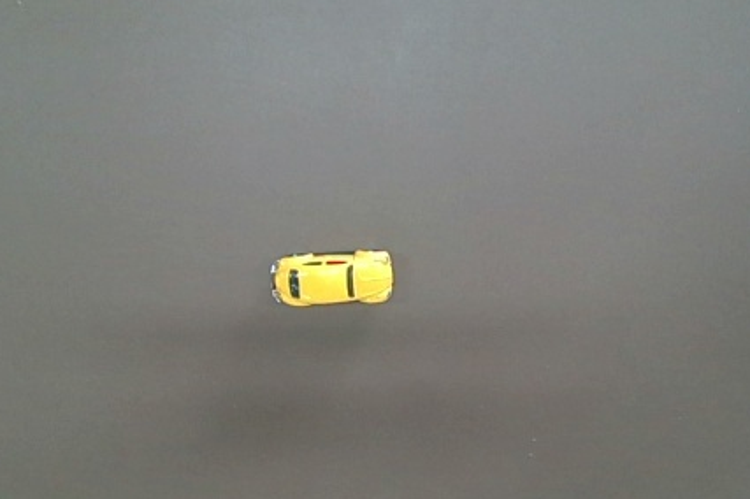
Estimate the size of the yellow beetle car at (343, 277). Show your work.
Physical span: about 10.8 cm
Edge pixels: (271, 281), (392, 275)
Apparent span = sqrt((392 - 271)^2 + (281 - 275)^2) = 121 px
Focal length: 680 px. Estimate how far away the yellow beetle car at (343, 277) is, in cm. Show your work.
Depth = focal length * physical span / apparent span = 680 * 10.8 / 121 = 60.7 cm
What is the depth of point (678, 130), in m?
0.605
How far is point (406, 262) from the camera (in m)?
0.627
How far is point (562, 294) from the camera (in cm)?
63.1
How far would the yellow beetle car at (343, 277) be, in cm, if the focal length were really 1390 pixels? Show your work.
Depth = focal length * physical span / apparent span = 1390 * 10.8 / 121 = 124.1 cm
